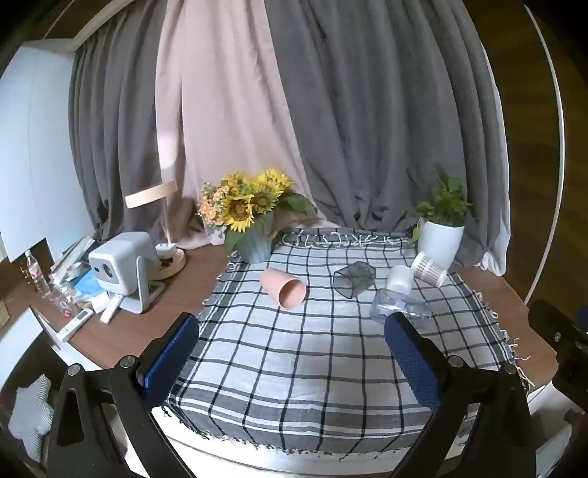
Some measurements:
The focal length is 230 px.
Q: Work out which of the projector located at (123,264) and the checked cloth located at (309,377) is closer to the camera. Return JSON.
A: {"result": "checked cloth"}
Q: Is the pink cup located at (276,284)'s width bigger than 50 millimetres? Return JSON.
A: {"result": true}
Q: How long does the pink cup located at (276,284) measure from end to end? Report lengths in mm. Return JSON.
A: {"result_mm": 114}
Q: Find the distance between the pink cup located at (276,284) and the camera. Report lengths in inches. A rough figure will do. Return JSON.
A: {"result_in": 19}
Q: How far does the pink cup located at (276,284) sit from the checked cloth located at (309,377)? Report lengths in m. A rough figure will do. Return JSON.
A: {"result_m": 0.21}
